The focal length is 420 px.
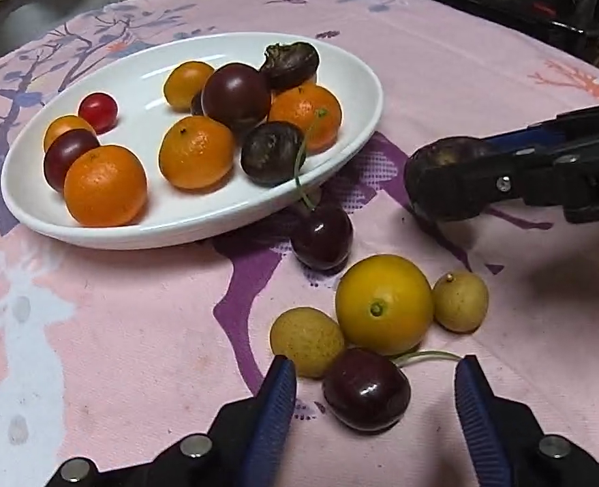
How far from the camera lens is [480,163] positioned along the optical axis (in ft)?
0.469

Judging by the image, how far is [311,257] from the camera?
18.0cm

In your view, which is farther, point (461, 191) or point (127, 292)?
point (127, 292)

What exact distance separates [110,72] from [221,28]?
7.72 inches

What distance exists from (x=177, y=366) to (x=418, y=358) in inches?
3.80

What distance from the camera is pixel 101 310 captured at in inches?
7.10

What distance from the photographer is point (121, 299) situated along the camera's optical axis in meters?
0.184

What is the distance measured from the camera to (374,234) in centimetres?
20.6

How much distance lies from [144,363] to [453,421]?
4.88 inches

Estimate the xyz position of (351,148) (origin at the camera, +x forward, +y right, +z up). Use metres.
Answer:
(0.198, 0.024, 0.046)

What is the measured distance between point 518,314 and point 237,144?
0.176 metres

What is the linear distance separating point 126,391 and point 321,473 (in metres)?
0.083

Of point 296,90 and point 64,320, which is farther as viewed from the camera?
point 296,90

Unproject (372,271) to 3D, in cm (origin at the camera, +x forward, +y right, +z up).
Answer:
(14.3, 2.5, -0.9)

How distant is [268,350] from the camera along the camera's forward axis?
16.4 cm

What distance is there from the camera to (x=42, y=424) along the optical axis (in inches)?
5.54

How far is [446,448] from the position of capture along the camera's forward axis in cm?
12.7

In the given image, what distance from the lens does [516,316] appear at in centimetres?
16.3

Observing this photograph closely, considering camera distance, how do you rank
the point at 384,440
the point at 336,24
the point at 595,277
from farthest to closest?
1. the point at 336,24
2. the point at 595,277
3. the point at 384,440

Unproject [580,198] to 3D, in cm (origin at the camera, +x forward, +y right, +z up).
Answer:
(9.5, 7.6, 1.3)

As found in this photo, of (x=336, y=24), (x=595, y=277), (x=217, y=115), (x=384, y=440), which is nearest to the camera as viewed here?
(x=384, y=440)

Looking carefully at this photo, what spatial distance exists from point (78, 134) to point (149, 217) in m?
0.072
